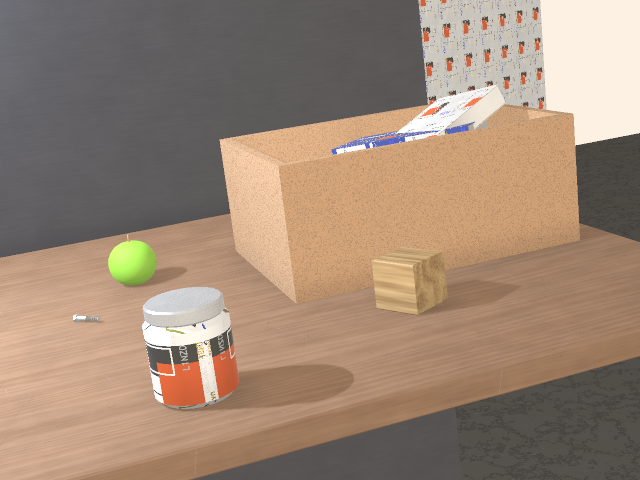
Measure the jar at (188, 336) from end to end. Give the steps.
Real span ≈ 11.4 cm
Endpoints: (180, 289), (200, 406)
Span in the image = √((200 − 180)² + (406 − 289)²) = 119 px
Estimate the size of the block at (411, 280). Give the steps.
Real span ≈ 8.1 cm
Endpoints: (374, 284), (445, 277)
Span in the image = √((445 − 374)² + (284 − 277)²) = 71 px
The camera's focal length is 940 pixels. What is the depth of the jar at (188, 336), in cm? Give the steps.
Depth = focal length × real span / span in the image = 940 × 11.4 / 119 = 90.1 cm
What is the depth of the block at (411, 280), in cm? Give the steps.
Depth = focal length × real span / span in the image = 940 × 8.1 / 71 = 107.2 cm
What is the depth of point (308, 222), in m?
1.123
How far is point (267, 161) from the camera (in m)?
1.139
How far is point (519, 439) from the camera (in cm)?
257.6
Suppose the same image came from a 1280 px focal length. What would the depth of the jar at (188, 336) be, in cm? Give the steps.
Depth = focal length × real span / span in the image = 1280 × 11.4 / 119 = 122.6 cm
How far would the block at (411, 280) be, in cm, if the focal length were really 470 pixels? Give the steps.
Depth = focal length × real span / span in the image = 470 × 8.1 / 71 = 53.6 cm
